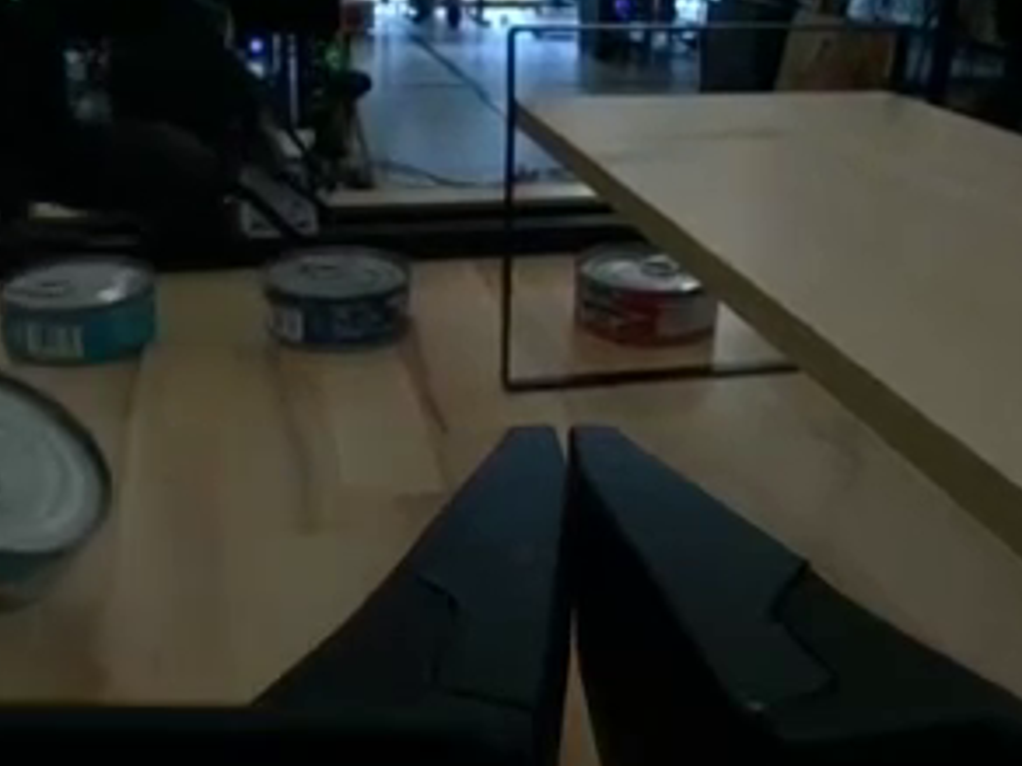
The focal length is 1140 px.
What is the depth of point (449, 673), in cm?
6.1
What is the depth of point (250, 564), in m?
0.420
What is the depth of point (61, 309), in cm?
58.4
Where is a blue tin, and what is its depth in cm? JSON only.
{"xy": [334, 288], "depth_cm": 61.5}
